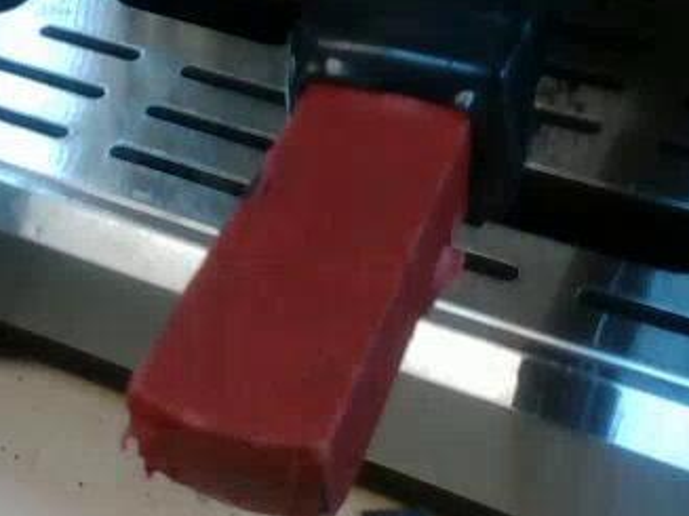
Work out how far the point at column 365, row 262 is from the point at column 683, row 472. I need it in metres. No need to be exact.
0.13 metres

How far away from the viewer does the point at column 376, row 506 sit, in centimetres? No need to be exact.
29 centimetres

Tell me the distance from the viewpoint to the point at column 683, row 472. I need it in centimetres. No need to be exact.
23 centimetres

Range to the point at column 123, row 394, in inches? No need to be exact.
12 inches

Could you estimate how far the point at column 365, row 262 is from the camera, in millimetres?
128 millimetres

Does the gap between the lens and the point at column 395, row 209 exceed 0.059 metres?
Yes

